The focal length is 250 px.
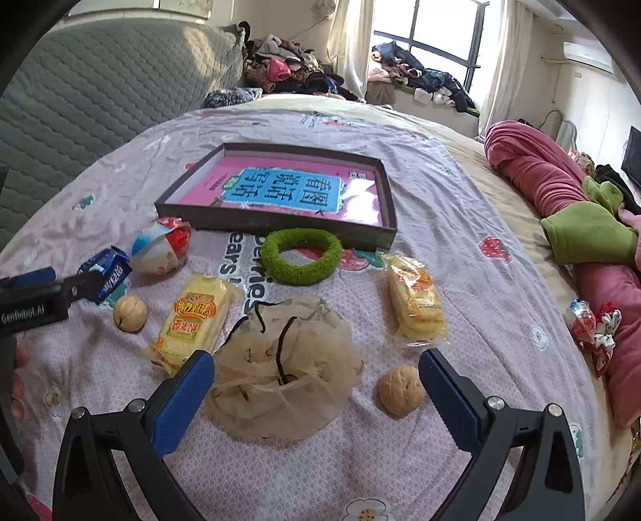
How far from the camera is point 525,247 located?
1.127 ft

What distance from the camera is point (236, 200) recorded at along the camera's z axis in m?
0.311

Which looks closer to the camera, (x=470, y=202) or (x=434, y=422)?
(x=434, y=422)

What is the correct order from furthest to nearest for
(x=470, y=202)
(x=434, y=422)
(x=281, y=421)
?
(x=470, y=202), (x=434, y=422), (x=281, y=421)

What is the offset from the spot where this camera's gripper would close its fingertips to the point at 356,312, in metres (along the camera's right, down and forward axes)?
(0.030, -0.010, 0.071)

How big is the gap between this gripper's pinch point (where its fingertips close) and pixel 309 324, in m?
0.014

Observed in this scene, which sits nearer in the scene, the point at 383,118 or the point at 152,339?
the point at 152,339

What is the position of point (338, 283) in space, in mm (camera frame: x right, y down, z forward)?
(18, 3, 226)

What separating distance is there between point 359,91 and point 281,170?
7.120 ft

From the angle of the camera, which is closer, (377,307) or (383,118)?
(377,307)

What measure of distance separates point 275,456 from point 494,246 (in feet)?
1.264

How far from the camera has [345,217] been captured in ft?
0.995

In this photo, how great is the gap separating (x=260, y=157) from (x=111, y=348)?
1.300 ft

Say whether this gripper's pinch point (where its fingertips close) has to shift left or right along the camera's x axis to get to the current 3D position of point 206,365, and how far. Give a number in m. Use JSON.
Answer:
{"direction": "left", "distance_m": 0.051}

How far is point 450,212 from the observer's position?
35.7cm

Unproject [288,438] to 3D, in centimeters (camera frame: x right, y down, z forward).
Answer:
(-1.7, 8.8, 11.6)

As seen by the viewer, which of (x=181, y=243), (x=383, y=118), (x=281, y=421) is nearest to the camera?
(x=281, y=421)

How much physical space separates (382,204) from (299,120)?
510 mm

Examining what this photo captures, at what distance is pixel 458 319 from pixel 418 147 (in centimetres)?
58.4

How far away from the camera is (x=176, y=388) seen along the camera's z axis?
72 mm

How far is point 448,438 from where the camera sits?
13.2 centimetres

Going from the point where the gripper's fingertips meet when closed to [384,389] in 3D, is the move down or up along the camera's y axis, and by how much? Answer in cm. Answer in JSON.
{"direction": "down", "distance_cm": 3.6}

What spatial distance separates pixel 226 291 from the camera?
0.179m

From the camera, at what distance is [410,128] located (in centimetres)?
88.8

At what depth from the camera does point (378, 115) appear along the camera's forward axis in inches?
38.75

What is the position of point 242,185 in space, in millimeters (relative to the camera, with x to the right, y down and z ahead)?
(-116, -143, 341)

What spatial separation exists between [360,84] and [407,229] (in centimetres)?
234.6
